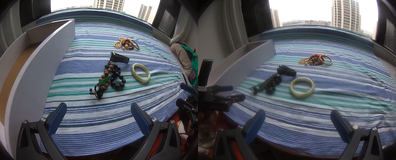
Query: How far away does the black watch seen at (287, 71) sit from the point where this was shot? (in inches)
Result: ~10.8 in.
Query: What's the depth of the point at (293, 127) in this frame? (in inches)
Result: ~6.5 in.
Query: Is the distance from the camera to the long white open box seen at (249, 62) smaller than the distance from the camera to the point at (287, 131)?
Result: No.
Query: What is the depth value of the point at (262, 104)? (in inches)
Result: ~8.6 in.
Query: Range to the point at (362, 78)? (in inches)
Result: ~10.1 in.
